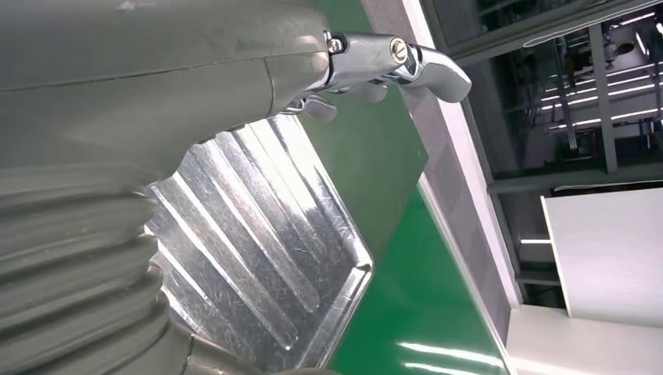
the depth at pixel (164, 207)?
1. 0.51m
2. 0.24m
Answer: 2.
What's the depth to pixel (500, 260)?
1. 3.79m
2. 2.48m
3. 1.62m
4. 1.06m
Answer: 1.
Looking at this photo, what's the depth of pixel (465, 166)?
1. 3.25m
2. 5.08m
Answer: 1.
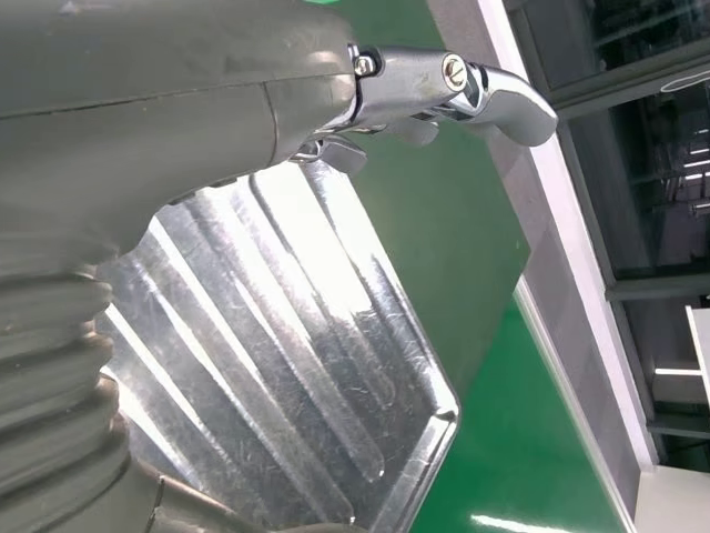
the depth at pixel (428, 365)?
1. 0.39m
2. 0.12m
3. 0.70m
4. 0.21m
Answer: 1.
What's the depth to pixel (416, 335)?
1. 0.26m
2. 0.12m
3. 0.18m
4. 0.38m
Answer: 4.
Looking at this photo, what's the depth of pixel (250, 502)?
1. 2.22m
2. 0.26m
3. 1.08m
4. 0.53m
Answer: 2.
